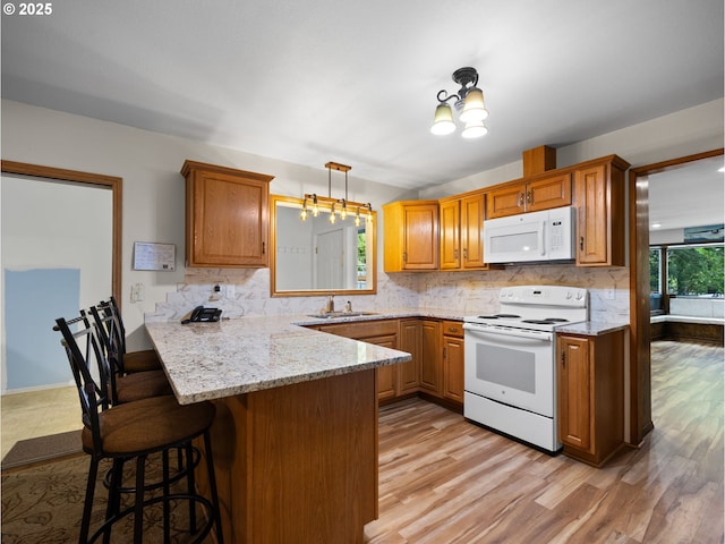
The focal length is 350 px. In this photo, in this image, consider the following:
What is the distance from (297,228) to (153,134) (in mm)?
1459

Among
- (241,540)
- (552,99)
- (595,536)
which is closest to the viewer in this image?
(241,540)

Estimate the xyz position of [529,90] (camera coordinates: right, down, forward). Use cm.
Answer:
(104, -113, 220)

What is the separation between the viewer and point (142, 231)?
278cm

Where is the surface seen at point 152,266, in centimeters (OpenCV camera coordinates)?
(-167, -4, 281)

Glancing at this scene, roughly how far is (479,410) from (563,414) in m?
0.67

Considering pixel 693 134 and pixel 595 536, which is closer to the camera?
pixel 595 536

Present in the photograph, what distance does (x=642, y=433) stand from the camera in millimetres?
2762

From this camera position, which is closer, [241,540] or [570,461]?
[241,540]

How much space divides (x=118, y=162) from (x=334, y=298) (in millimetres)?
2229

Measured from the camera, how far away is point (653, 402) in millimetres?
3604

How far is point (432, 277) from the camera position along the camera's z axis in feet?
14.3

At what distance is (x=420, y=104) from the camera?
7.80 ft

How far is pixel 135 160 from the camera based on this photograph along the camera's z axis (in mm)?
2762

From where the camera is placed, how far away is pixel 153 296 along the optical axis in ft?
9.23

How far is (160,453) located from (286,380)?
6.77 ft

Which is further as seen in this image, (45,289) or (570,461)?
(45,289)

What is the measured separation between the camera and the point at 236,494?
1.34 m

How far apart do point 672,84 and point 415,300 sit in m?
3.05

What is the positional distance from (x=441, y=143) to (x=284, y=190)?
1.56 metres

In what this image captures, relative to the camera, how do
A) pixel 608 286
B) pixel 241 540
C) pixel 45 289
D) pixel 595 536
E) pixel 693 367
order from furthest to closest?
1. pixel 693 367
2. pixel 45 289
3. pixel 608 286
4. pixel 595 536
5. pixel 241 540

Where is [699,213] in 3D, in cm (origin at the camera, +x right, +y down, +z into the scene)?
(584, -101, 614)

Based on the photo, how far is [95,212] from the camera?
439 cm
